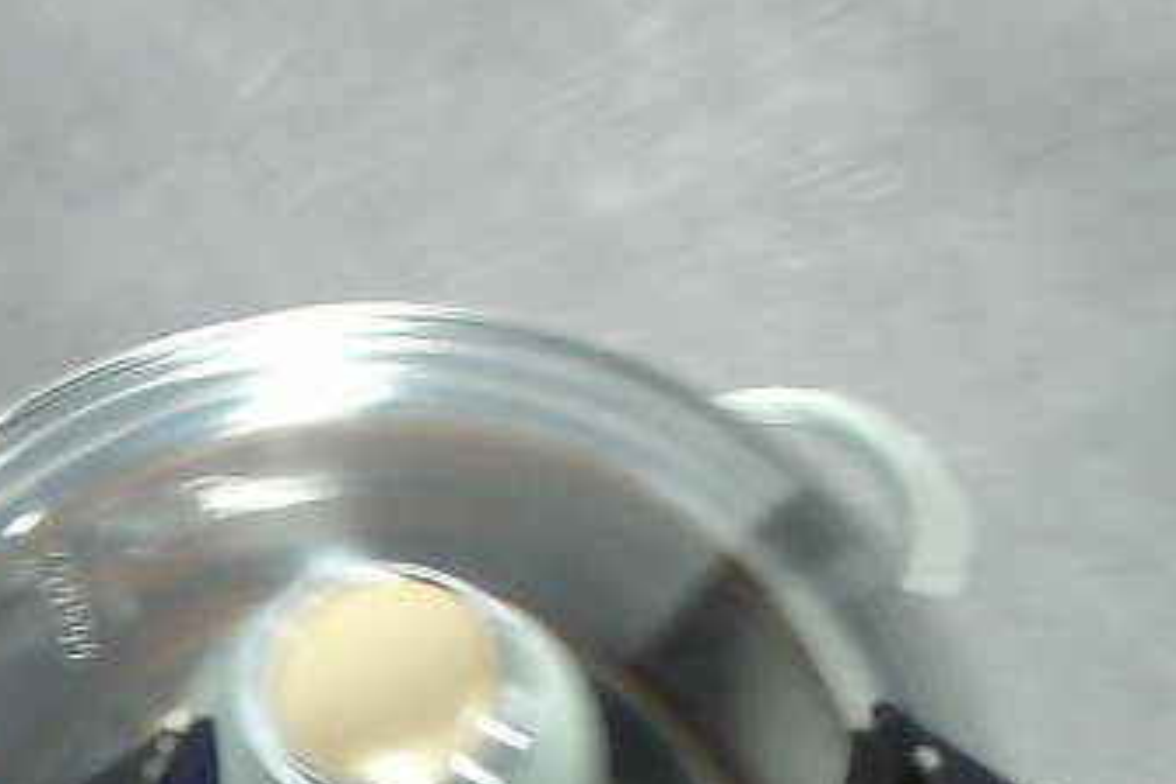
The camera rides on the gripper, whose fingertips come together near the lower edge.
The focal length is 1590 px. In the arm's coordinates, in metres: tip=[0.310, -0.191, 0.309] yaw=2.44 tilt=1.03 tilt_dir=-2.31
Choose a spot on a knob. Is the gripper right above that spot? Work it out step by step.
Knob: pixel (404, 761)
Going straight down, the gripper lands: below the image
Error right in the image ~ -0.014 m
Error up in the image ~ 0.050 m
Image right, in the arm's axes = (cos(yaw), sin(yaw)) = (cos(2.44), sin(2.44)) = (-0.764, 0.645)
Image up, in the arm's axes = (-sin(yaw), cos(yaw)) = (-0.645, -0.764)
Move = error right * image right + error up * image up = -0.014 * (-0.764, 0.645) + 0.050 * (-0.645, -0.764) = (-0.022, -0.047) m
New position = tip + move = (0.310, -0.191) + (-0.022, -0.047) = (0.288, -0.238) m
Distance to move = sqrt((-0.022)**2 + (-0.047)**2) = 0.052 m
Lined up (within 0.02 m)? 0.052 >= 0.02, so no
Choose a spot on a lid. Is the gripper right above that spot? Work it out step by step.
Lid: pixel (57, 614)
Going straight down, the gripper lands: below the image
Error right in the image ~ -0.091 m
Error up in the image ~ 0.120 m
Image right, in the arm's axes = (cos(yaw), sin(yaw)) = (cos(2.44), sin(2.44)) = (-0.764, 0.645)
Image up, in the arm's axes = (-sin(yaw), cos(yaw)) = (-0.645, -0.764)
Move = error right * image right + error up * image up = -0.091 * (-0.764, 0.645) + 0.120 * (-0.645, -0.764) = (-0.008, -0.150) m
New position = tip + move = (0.310, -0.191) + (-0.008, -0.150) = (0.302, -0.341) m
Distance to move = sqrt((-0.008)**2 + (-0.150)**2) = 0.150 m
Lined up (within 0.02 m)? 0.150 >= 0.02, so no
